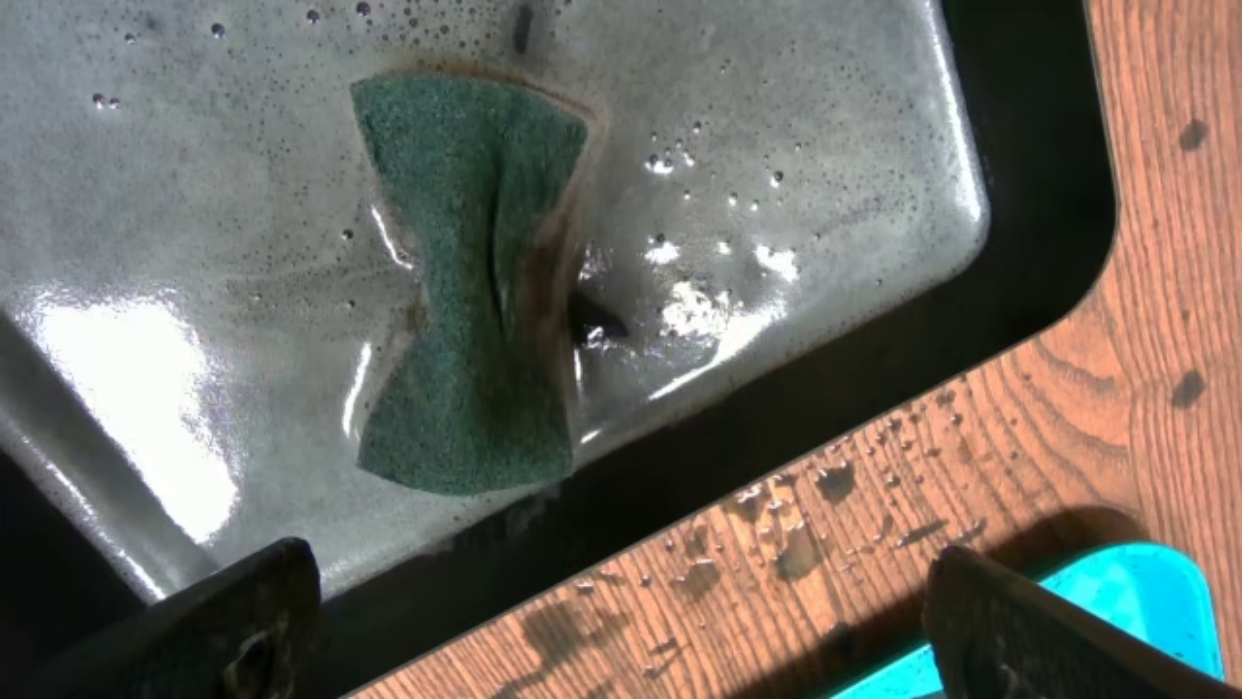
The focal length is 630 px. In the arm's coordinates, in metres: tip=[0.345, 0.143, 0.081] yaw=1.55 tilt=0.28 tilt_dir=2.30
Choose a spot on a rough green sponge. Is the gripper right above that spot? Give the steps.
Rough green sponge: at (472, 142)
Where the gripper would land: (568, 429)
Gap right in the picture ≈ -0.019 m
Gap up in the picture ≈ 0.065 m
Picture right, in the arm's axes = (cos(yaw), sin(yaw)) = (cos(1.55), sin(1.55)) = (0.021, 1.000)
Picture up, in the arm's axes = (-sin(yaw), cos(yaw)) = (-1.000, 0.021)
Move = gap right * picture right + gap up * picture up = -0.019 * (0.021, 1.000) + 0.065 * (-1.000, 0.021) = (-0.065, -0.018) m
Goal = tip + move = (0.345, 0.143) + (-0.065, -0.018) = (0.280, 0.125) m
Distance to move = sqrt((-0.065)^2 + (-0.018)^2) = 0.067 m
Lined up (within 0.02 m)? 0.067 >= 0.02, so no
